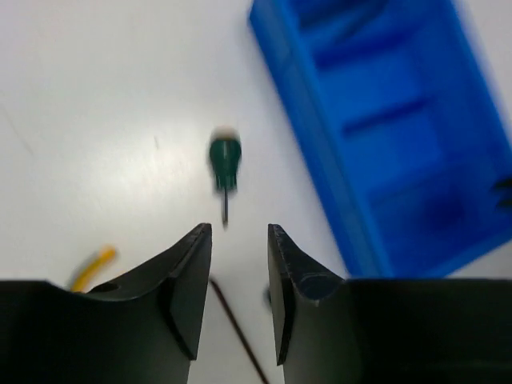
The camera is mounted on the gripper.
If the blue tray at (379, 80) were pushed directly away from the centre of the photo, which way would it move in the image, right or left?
Right.
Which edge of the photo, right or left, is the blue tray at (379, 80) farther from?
Left.
